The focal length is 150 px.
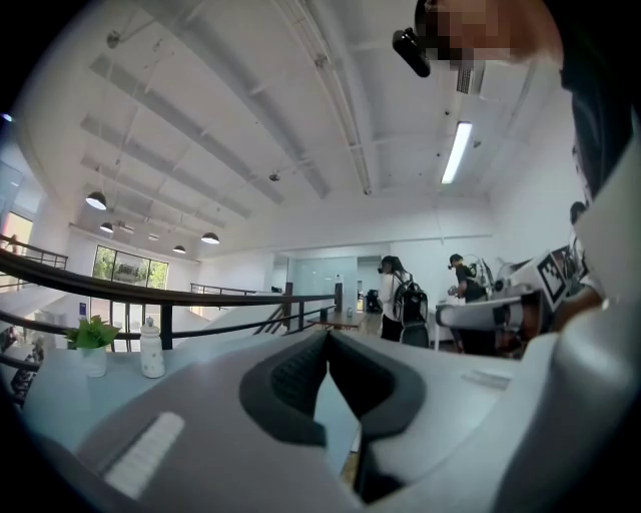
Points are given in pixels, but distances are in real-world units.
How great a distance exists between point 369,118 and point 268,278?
4.489 meters

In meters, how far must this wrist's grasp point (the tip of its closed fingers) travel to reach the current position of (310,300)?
1.979

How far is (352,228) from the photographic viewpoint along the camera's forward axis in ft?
11.606

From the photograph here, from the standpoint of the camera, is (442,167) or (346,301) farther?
(346,301)

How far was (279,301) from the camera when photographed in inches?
55.67

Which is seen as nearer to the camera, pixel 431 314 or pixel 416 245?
pixel 431 314

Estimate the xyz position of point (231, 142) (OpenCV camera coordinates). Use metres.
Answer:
(-1.882, -2.290, 2.363)

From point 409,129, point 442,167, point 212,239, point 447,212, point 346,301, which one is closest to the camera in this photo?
point 409,129

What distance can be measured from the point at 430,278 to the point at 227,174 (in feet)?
17.292

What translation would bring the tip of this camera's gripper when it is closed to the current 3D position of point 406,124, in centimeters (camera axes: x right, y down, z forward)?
(126.9, -210.7, 164.7)

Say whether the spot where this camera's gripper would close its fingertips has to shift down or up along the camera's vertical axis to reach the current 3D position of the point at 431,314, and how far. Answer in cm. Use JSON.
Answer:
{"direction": "down", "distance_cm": 106.6}

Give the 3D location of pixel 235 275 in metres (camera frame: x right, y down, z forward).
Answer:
(-3.072, 0.682, 4.780)

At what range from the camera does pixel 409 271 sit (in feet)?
9.476

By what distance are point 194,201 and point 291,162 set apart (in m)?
3.615

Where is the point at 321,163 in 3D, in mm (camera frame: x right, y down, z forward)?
(-78, -1973, 2962)

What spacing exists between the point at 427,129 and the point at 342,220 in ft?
8.451

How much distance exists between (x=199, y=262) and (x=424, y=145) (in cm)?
868.1

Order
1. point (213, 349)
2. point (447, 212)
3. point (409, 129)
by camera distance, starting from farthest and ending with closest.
point (447, 212) > point (409, 129) > point (213, 349)

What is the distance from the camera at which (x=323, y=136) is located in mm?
2302

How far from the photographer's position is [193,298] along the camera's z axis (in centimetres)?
67.6

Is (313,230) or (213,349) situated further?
(313,230)

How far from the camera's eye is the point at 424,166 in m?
2.469

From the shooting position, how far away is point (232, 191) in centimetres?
364.7

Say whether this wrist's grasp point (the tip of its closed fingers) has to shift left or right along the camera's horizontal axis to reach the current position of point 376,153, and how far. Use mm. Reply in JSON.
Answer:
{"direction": "right", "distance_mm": 948}

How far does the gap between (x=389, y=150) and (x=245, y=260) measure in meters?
4.944

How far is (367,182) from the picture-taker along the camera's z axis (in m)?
3.092

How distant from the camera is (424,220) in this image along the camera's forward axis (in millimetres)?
2925
